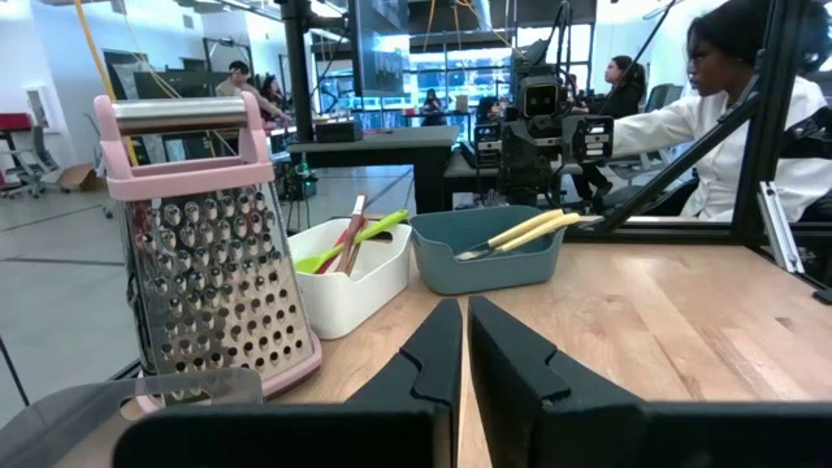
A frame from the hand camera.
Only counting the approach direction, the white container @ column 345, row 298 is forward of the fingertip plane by 31 centimeters.
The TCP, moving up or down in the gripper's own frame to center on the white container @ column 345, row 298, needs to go 16 centimeters down.
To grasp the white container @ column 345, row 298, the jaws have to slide left.
